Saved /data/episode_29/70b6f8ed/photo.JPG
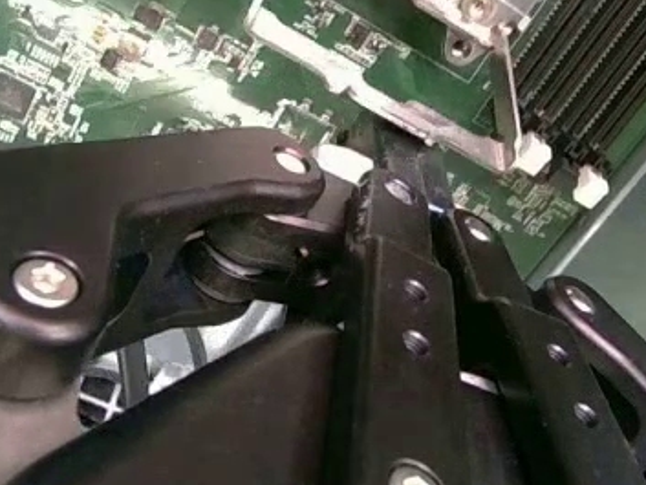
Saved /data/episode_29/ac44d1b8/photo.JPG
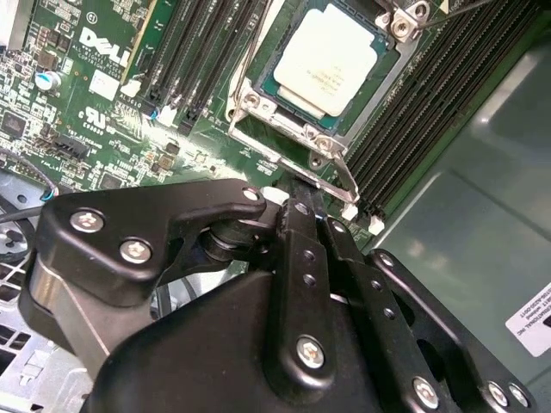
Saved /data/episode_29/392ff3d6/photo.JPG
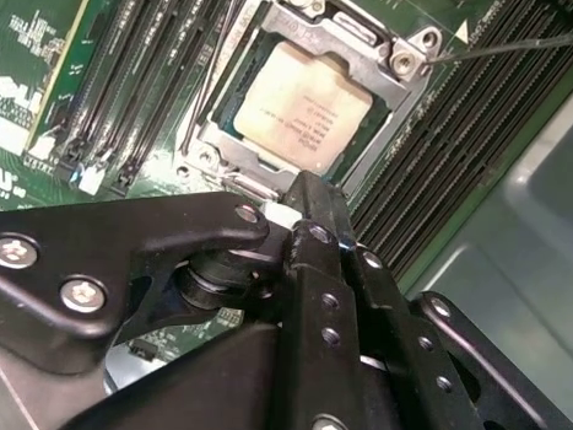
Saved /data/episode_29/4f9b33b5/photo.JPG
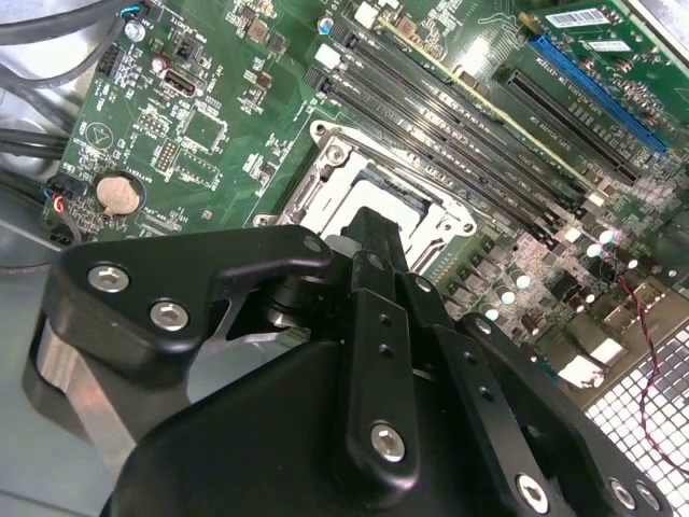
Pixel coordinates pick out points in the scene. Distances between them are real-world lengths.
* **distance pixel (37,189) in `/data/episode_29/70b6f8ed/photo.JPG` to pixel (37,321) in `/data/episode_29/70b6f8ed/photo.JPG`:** 20 millimetres
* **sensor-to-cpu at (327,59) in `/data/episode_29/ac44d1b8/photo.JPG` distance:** 174 millimetres
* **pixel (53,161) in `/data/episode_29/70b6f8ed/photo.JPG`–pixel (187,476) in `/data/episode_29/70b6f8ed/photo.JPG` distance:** 43 millimetres
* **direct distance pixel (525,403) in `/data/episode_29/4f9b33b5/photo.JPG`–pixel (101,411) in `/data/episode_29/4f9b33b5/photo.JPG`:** 87 millimetres
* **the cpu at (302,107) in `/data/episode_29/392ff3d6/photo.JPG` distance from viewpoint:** 188 millimetres
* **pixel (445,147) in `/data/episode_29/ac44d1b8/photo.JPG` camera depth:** 206 millimetres
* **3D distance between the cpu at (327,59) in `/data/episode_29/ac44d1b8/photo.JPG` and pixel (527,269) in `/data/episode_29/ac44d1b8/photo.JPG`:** 130 millimetres
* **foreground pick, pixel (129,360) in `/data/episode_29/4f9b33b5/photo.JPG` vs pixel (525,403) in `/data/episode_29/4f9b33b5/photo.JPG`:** Pixel (129,360) in `/data/episode_29/4f9b33b5/photo.JPG`
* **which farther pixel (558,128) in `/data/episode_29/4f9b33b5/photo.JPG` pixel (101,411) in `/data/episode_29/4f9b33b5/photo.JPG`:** Pixel (558,128) in `/data/episode_29/4f9b33b5/photo.JPG`
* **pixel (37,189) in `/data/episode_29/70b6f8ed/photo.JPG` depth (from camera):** 81 millimetres
